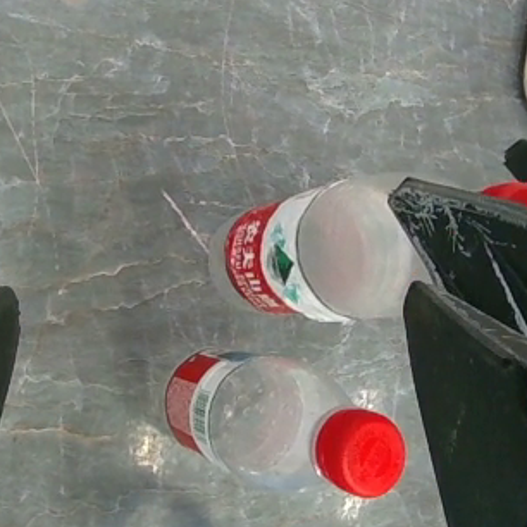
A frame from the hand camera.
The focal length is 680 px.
[request] Suppose you trimmed away the left half of the picture. Would most of the red cap seen at (359, 445) remain?
[reply] Yes
[request] If you could just squeeze the red cap seen at (359, 445) through an opening, would the bottle seen at (264, 415) make it through that same opening?
[reply] No
[request] Which way should the camera pan to bring the red cap seen at (359, 445) to the centre of the view, right or left?
[reply] Right
[request] If I'm setting the bottle seen at (264, 415) down, will it need less room than the red cap seen at (359, 445)?
[reply] No
